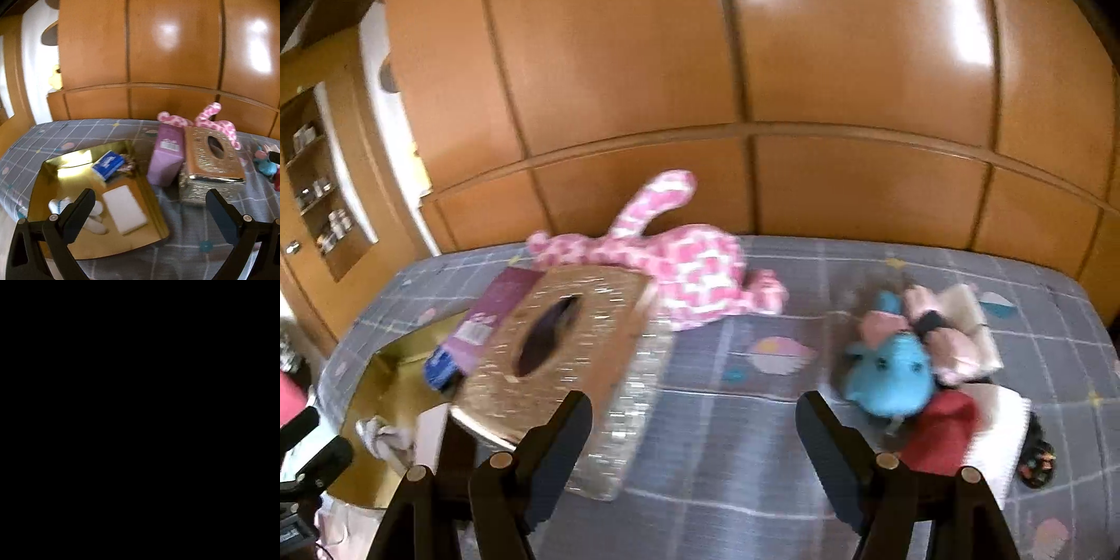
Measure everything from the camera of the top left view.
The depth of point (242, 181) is 171 mm.
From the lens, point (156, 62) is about 463 mm away.
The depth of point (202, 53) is 392 mm.
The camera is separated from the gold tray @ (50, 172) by 334 mm.
